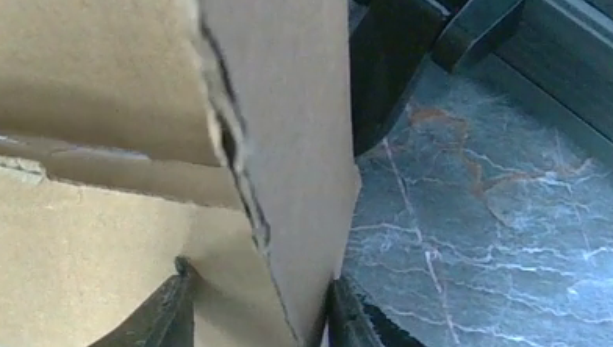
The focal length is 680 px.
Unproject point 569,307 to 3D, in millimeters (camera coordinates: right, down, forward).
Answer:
(66, 34, 173)

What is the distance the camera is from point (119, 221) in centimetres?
15.1

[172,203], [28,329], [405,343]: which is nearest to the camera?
[405,343]

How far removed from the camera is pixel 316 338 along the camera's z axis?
15.1 centimetres

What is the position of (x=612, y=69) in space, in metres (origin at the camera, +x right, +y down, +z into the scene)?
(0.060, -0.020, 0.137)

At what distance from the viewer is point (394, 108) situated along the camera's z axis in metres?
0.162

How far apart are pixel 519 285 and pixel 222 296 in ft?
0.254

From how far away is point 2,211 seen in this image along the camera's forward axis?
0.504ft

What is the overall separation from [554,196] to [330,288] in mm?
76

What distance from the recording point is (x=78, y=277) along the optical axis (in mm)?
158

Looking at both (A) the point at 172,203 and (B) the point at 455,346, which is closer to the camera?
(A) the point at 172,203

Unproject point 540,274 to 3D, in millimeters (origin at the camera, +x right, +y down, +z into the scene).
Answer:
(60, 26, 176)

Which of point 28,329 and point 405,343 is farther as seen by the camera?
point 28,329

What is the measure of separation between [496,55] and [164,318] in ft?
0.334

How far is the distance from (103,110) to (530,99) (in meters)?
0.104

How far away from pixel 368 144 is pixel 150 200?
0.057m

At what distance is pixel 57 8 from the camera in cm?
13.9

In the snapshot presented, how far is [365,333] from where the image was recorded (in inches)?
4.15

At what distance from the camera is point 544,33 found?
14.5cm

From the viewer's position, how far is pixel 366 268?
18.1cm

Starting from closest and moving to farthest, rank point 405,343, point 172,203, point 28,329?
point 405,343
point 172,203
point 28,329
